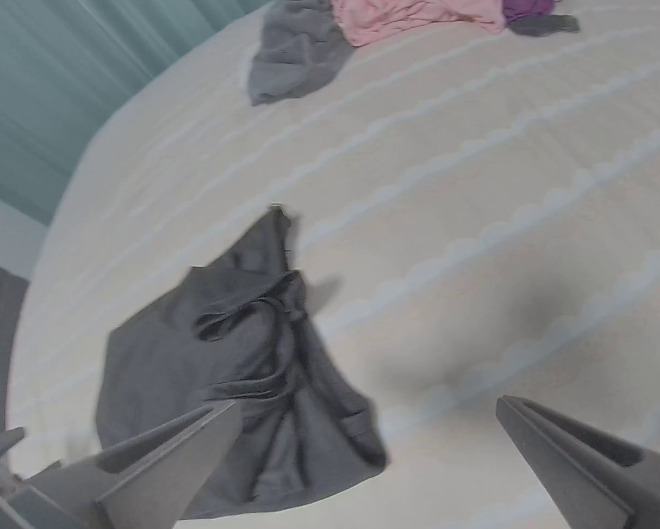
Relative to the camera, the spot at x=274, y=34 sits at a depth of 0.315 meters.
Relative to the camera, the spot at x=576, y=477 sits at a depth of 0.039 meters.
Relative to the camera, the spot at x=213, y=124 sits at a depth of 0.418 meters.
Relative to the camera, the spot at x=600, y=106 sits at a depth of 0.165 meters.
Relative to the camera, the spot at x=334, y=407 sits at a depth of 0.164 meters.
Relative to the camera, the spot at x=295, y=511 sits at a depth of 0.151 meters.
